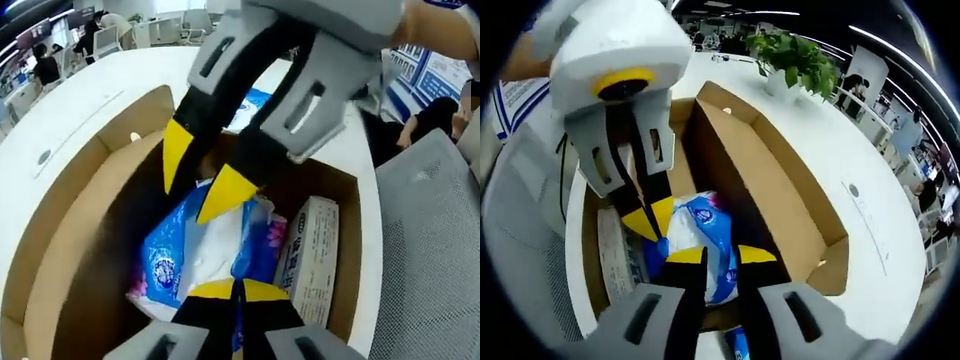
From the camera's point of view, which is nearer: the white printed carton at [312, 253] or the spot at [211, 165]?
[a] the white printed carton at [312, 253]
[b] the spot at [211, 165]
a

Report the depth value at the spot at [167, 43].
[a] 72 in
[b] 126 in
b

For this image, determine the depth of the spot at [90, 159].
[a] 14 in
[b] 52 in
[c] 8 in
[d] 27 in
c

